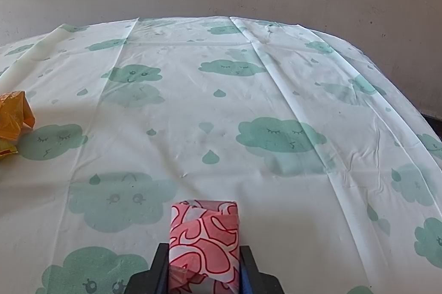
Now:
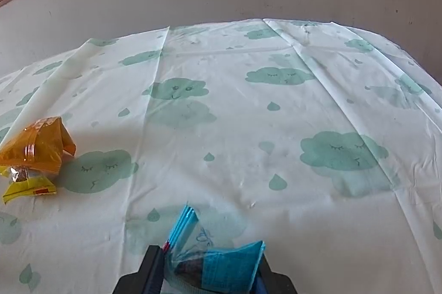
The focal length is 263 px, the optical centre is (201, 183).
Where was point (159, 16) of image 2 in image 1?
[135, 7]
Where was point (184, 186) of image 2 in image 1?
[125, 156]
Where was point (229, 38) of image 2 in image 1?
[192, 32]
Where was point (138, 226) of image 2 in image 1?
[80, 188]
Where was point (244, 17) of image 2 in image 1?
[217, 15]
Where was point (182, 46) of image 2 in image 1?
[147, 36]
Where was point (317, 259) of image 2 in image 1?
[240, 225]
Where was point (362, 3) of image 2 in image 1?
[337, 11]
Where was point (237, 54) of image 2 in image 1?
[196, 46]
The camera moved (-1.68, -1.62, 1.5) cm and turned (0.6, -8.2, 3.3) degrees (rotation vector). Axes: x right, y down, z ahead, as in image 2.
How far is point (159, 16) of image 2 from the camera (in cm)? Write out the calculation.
Same point in image 1: (135, 7)
Lens distortion: too large to triangulate
Depth: about 91.5 cm
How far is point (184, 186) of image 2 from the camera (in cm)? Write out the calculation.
Same point in image 1: (125, 156)
Lens distortion: small
Without the rotation = (125, 156) rotated by (-0.6, 8.2, -3.3) degrees = (163, 163)
Parallax in y = 163 - 186 = -23 px
Pixels from centre = 163 - 183 = -20 px
Depth = (focal length * move down - pixels from centre * move ahead) / parallax = (263 * (-1.62) - (-20) * 1.5) / (-23) = (-426.06 - (-30)) / (-23) = -396.06 / (-23) = 17.2 cm
